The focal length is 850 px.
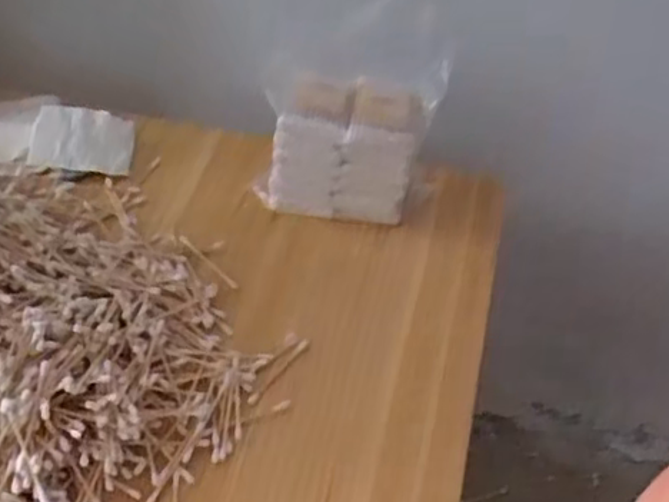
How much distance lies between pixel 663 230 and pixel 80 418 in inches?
19.41

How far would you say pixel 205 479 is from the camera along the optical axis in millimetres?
519

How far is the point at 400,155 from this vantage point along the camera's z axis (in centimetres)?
60.3

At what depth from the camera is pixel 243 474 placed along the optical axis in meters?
0.52

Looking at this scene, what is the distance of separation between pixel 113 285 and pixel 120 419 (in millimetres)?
119

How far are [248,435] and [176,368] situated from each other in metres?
0.07

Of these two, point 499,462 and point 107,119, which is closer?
point 107,119

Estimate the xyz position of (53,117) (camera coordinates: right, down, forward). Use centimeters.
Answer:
(-22.0, -10.2, 67.0)

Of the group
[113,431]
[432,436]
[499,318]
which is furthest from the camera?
[499,318]

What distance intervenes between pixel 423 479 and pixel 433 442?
0.113 feet

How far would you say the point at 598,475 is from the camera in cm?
96.8

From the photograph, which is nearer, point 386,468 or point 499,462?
point 386,468

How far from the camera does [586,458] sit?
3.177 feet

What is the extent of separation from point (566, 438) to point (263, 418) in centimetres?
52.8

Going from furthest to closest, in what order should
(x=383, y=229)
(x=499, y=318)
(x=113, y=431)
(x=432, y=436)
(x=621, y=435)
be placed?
(x=621, y=435) > (x=499, y=318) > (x=383, y=229) > (x=432, y=436) > (x=113, y=431)

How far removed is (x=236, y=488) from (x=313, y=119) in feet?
0.84

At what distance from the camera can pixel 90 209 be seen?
0.66 meters

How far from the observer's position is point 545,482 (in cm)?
97.7

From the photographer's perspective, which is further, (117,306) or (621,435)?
(621,435)

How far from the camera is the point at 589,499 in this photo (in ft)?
3.18

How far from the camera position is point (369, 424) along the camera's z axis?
0.56 m

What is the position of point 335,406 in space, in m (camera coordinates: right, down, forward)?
(0.000, 0.107, 0.574)

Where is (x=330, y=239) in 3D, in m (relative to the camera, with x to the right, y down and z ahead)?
(-0.003, -0.007, 0.652)
